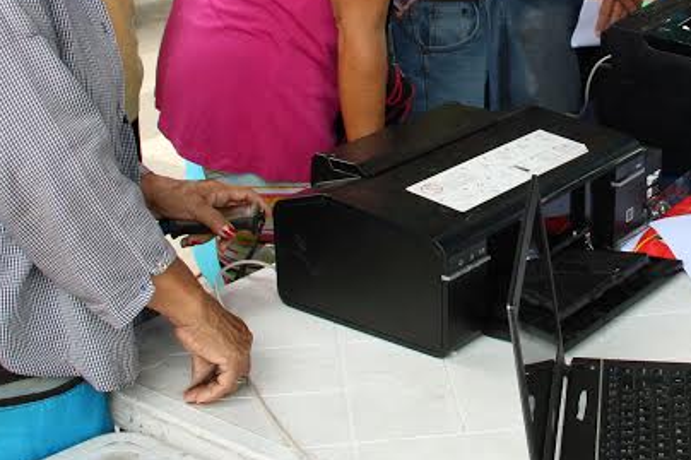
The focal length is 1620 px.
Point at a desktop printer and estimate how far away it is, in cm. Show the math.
Position in the image: (464, 224)
Endpoints: (279, 248), (645, 204)
Size in the image = sqrt((645 - 279)^2 + (248 - 204)^2) = 369 px
True size ≈ 43.9 cm
Depth = focal length * true size / size in the image = 1620 * 43.9 / 369 = 192.7 cm
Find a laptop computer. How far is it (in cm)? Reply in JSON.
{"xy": [631, 433], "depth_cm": 170.2}
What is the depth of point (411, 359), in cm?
185.8
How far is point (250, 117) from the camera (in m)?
2.359
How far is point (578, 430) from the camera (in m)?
1.709
